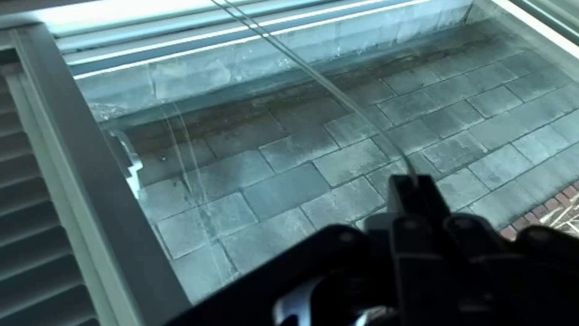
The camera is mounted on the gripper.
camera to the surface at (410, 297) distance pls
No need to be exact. 9 centimeters.
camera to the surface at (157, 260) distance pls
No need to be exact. 31 centimeters.
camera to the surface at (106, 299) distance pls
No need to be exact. 27 centimeters.
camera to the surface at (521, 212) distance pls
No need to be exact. 218 centimeters.
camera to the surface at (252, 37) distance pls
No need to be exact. 61 centimeters.
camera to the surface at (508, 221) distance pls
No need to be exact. 212 centimeters.
